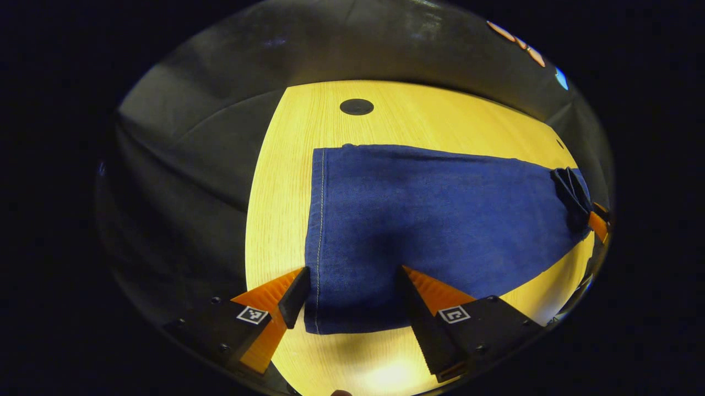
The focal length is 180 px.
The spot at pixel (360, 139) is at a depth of 22 centimetres.
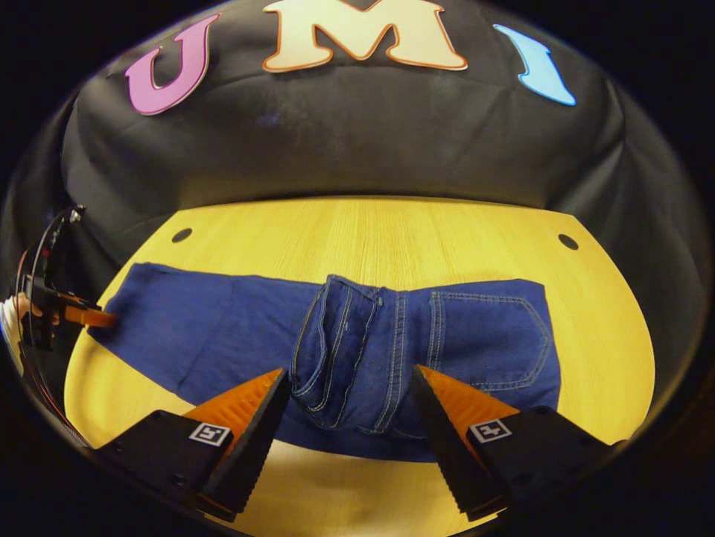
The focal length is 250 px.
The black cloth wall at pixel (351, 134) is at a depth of 38 centimetres.
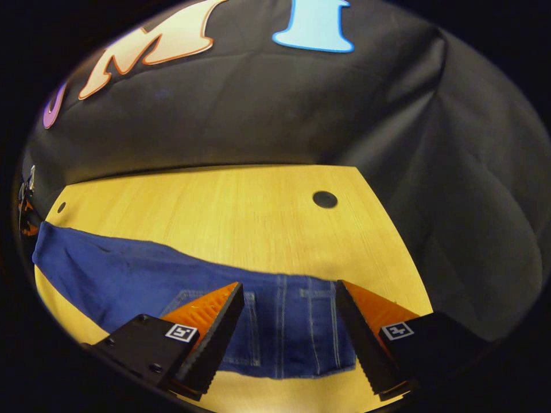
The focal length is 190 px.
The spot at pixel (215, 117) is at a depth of 34 centimetres.
